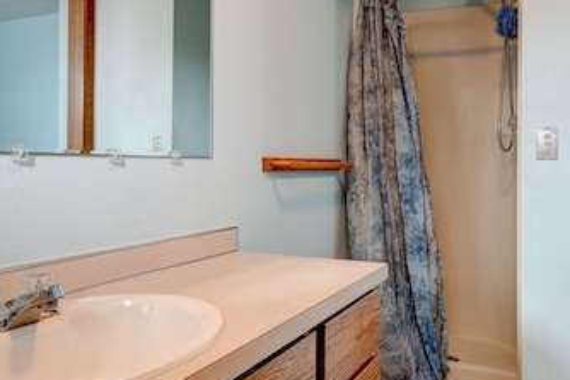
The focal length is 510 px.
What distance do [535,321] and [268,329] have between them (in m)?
1.43

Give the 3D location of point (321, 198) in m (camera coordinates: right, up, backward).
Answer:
(0.17, -0.03, -2.25)

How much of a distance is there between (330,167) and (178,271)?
1032 mm

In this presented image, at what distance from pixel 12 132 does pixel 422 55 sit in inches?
96.6

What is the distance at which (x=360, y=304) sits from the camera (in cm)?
115

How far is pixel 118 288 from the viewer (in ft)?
3.59

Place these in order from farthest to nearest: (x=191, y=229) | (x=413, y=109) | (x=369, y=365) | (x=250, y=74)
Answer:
(x=413, y=109)
(x=250, y=74)
(x=191, y=229)
(x=369, y=365)

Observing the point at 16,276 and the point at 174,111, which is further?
the point at 174,111

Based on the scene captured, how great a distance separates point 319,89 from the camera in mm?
2237

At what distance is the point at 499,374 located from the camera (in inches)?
96.2

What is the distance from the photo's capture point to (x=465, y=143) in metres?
2.88

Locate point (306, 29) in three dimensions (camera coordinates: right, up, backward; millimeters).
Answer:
(95, 672, -2100)

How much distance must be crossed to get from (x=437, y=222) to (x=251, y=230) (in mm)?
1640

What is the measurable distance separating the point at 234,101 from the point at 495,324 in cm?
210

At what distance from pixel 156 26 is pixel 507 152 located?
2130mm

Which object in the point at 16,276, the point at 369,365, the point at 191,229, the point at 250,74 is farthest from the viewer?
the point at 250,74

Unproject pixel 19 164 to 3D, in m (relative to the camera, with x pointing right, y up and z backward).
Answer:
(-0.50, 0.05, -1.02)

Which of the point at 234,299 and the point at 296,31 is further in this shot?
the point at 296,31

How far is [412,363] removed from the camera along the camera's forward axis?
233 centimetres

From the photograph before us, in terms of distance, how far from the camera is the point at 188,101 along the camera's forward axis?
143 cm

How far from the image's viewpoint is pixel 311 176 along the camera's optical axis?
7.06 feet

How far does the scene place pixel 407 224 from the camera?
2.43 m

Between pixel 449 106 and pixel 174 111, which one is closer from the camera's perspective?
pixel 174 111
